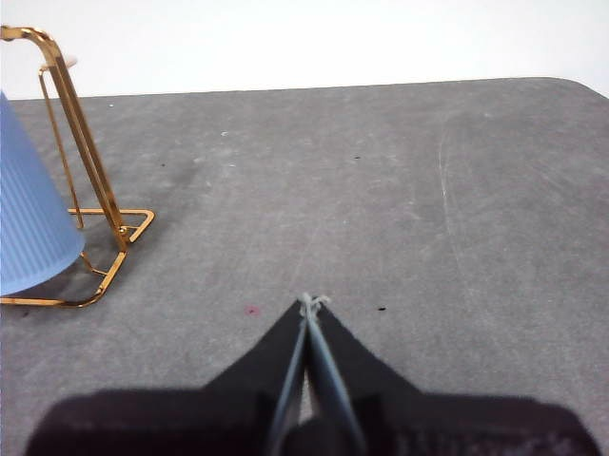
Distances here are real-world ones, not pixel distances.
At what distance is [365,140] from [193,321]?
12.80 inches

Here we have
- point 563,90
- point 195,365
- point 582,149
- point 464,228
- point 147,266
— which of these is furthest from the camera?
point 563,90

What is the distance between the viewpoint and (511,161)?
45.7cm

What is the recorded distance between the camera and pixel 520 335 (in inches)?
10.45

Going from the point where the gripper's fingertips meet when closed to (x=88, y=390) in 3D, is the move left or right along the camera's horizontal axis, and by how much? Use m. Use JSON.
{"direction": "left", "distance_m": 0.127}

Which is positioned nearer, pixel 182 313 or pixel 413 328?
pixel 413 328

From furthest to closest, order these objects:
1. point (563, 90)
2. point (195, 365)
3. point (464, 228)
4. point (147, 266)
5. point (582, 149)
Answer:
point (563, 90) > point (582, 149) > point (464, 228) > point (147, 266) > point (195, 365)

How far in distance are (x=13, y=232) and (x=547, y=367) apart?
31.7cm

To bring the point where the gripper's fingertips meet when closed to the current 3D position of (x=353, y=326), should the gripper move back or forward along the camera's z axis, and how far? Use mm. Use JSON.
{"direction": "forward", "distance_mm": 143}

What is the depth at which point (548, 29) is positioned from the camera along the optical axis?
0.65m

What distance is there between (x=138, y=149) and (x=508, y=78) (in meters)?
0.58

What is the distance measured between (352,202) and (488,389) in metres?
0.21

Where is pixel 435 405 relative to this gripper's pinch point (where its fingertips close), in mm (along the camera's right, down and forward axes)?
(16, -2, -77)

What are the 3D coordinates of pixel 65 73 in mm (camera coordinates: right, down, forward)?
(-163, -101, 284)

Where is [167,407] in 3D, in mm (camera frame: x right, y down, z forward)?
(-18, 23, 54)

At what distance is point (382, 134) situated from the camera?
536 millimetres

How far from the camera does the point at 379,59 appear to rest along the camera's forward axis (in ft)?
2.24

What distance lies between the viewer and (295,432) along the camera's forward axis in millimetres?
96

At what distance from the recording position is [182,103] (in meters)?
0.67

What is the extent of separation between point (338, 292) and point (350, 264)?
0.03 metres

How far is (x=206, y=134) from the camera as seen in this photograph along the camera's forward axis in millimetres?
559

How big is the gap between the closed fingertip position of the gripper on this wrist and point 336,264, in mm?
196

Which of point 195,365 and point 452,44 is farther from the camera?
point 452,44

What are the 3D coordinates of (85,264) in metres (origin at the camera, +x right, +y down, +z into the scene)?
(-0.179, 0.030, 0.341)

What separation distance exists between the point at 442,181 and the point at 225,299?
0.814 ft

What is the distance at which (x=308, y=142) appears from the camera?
0.52m

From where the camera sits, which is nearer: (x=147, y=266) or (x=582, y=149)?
(x=147, y=266)
